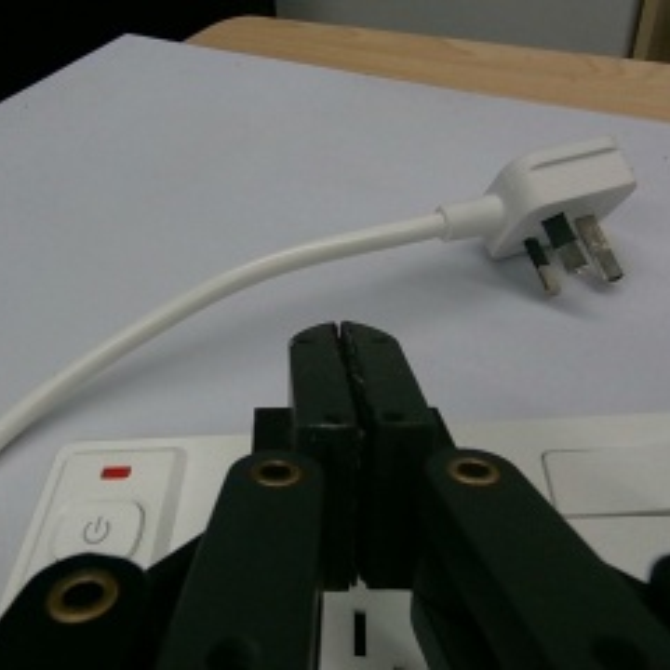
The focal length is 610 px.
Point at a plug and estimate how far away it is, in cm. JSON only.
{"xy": [565, 188], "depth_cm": 16.0}
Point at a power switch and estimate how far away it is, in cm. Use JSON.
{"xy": [93, 534], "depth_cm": 11.6}
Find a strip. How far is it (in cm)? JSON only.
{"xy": [649, 484], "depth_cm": 10.7}
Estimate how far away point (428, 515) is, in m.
0.070
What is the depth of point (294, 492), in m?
0.068
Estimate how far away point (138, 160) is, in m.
0.285
